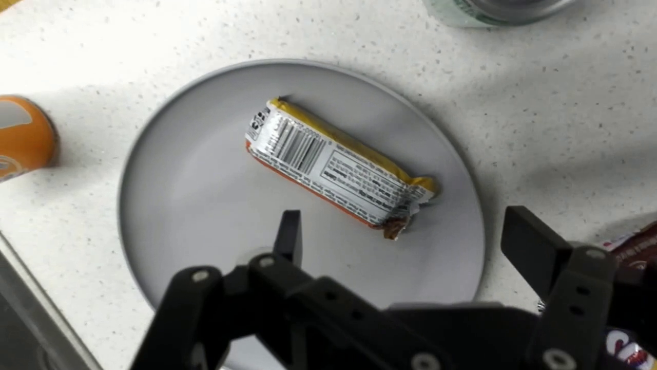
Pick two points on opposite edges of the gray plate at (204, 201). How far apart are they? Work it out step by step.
Actual size ≈ 24.3 cm
Edges: (122, 183), (473, 184)
Size in pixels = √((473 - 122)² + (184 - 183)²) = 351 px
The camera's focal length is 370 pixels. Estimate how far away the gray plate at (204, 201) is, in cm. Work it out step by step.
Depth = focal length × actual size / size in pixels = 370 × 24.3 / 351 = 25.6 cm
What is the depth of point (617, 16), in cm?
21.1
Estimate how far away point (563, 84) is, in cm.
22.6
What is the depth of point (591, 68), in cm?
22.1
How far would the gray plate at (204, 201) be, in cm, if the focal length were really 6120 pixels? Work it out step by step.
Depth = focal length × actual size / size in pixels = 6120 × 24.3 / 351 = 423.7 cm
